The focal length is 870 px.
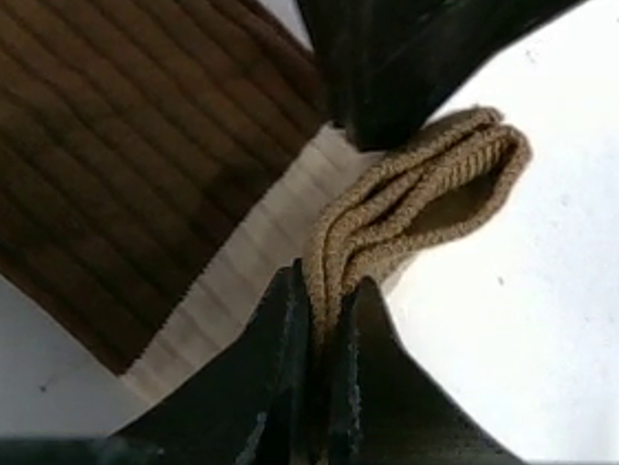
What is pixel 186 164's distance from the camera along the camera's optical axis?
16.4 cm

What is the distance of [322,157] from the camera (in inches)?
7.06

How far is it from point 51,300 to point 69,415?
20mm

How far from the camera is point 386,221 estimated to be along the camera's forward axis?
0.14m

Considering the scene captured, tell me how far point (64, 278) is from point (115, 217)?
0.55 inches

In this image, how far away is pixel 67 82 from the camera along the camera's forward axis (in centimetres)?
15.5

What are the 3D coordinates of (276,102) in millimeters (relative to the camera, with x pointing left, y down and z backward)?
(7, -26, -175)

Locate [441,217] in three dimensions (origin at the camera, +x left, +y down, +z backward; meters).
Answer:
(-0.023, -0.003, -0.148)

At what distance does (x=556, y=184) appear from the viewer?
8.66 inches

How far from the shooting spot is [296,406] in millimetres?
92

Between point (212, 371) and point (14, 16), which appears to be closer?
point (212, 371)

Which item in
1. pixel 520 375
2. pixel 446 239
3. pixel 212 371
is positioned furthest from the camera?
pixel 520 375

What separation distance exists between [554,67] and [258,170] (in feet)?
0.33

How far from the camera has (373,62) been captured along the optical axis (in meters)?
0.13

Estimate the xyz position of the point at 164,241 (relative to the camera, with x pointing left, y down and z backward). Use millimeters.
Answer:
(26, 1, -160)

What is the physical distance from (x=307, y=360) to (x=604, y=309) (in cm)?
14.0

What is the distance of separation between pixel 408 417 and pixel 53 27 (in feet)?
0.34

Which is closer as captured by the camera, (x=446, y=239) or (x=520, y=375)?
(x=446, y=239)

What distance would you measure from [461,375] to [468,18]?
0.09 metres

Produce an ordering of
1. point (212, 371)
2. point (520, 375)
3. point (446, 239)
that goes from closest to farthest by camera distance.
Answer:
point (212, 371), point (446, 239), point (520, 375)

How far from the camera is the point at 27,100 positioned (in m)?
0.15

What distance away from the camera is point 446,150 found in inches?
5.75

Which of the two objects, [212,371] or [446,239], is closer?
[212,371]
